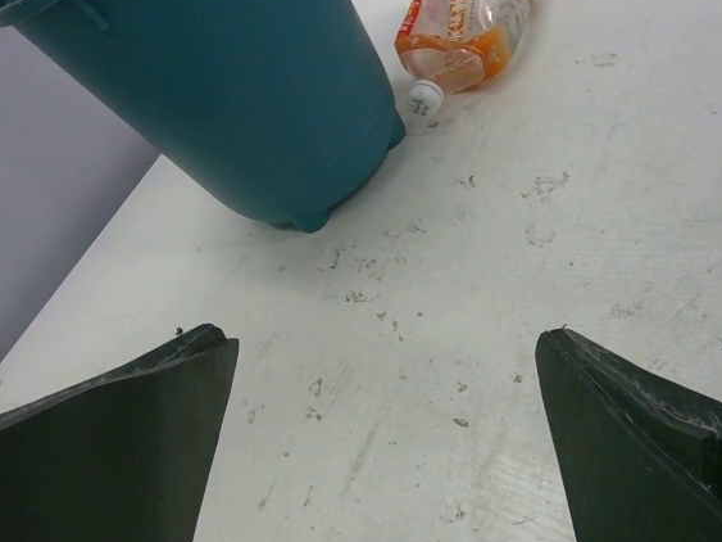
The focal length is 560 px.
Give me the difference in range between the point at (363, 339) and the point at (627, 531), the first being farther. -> around 33.0 centimeters
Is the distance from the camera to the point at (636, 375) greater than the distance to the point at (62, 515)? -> yep
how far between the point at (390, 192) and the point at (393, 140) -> around 5.7 centimeters
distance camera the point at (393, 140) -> around 52.8 centimeters
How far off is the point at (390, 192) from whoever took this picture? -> around 50.6 centimeters
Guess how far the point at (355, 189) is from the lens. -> around 53.3 centimeters
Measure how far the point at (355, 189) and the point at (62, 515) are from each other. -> around 47.2 centimeters
